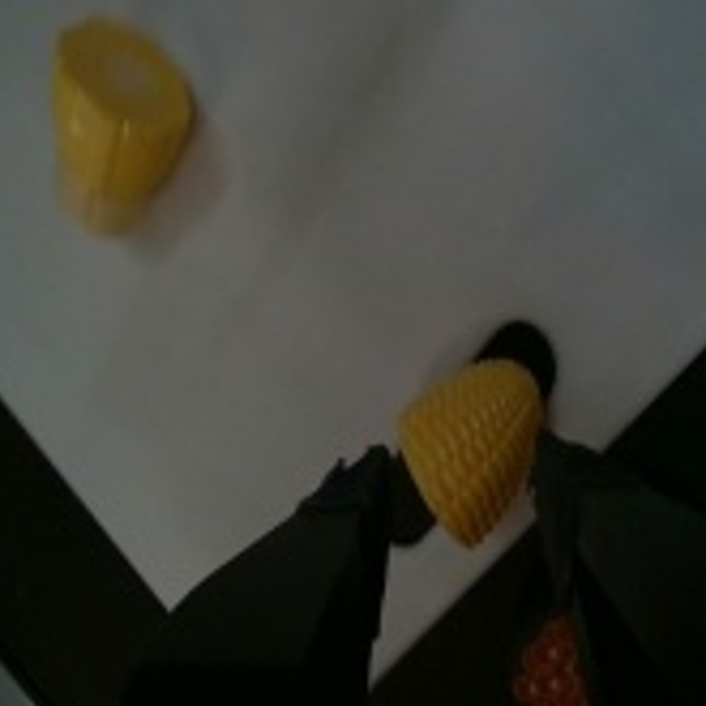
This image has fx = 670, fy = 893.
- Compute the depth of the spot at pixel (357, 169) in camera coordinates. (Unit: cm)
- 22.4 centimeters.
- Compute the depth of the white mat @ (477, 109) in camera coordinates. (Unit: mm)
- 204 millimeters.
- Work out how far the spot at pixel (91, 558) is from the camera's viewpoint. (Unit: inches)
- 12.2 inches.
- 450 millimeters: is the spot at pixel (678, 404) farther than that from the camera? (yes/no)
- No.
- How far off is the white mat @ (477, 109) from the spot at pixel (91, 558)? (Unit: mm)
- 225 millimeters.
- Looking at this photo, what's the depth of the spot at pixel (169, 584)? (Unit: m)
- 0.298 meters.
